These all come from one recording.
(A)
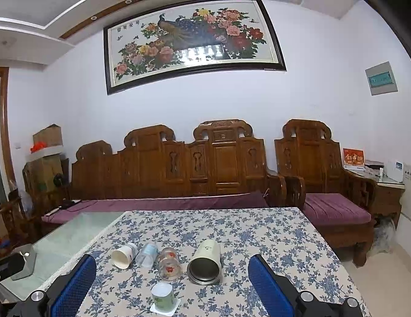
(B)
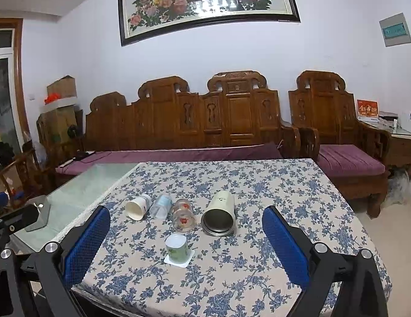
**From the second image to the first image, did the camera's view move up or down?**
up

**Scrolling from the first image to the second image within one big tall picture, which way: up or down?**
down

